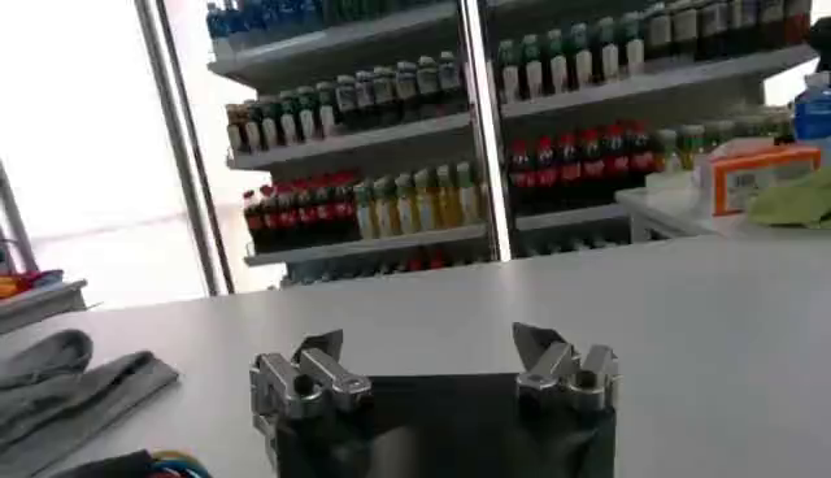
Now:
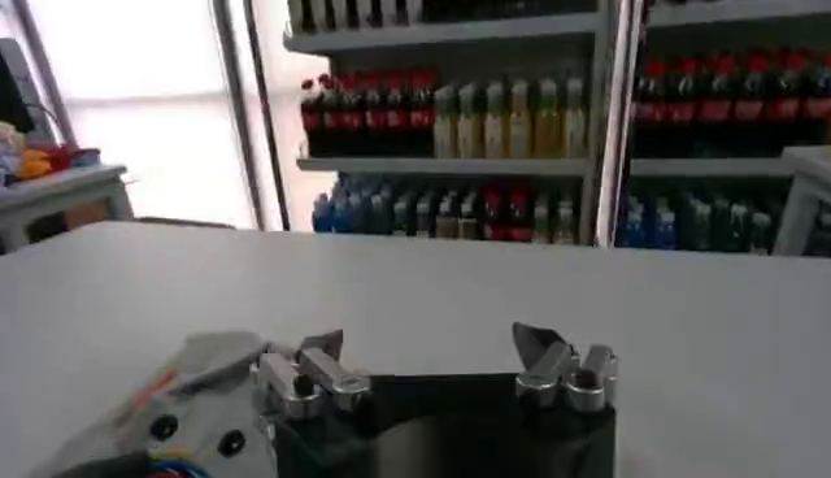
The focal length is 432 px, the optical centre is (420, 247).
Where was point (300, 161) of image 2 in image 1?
[248, 259]
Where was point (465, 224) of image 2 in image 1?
hidden
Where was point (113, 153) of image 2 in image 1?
[75, 275]
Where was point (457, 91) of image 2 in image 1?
[372, 184]
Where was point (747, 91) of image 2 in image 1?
[589, 155]
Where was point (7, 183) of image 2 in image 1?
out of view
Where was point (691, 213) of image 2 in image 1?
hidden
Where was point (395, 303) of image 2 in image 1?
[278, 319]
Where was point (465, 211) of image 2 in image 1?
hidden
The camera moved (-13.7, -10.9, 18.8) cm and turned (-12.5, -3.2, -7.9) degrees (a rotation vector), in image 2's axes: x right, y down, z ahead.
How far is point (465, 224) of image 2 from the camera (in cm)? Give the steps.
Match in image 1: hidden, so can't triangulate
Depth by eye ≈ 129.8 cm
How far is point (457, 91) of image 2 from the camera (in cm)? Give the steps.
Match in image 1: (372, 184)
Lens distortion: small
Without the rotation = (372, 184) rotated by (12.5, 3.2, 7.9) degrees = (411, 79)
Disparity in x = 411 − 457 = -46 px
Pixels from centre = 411 − 420 = -9 px
Depth = (focal length × move right − pixels from centre × move ahead) / disparity = (432 × (-13.7) − (-9) × 18.8) / (-46) = (-5918.4 − (-169.2)) / (-46) = -5749.2 / (-46) = 125.0 cm
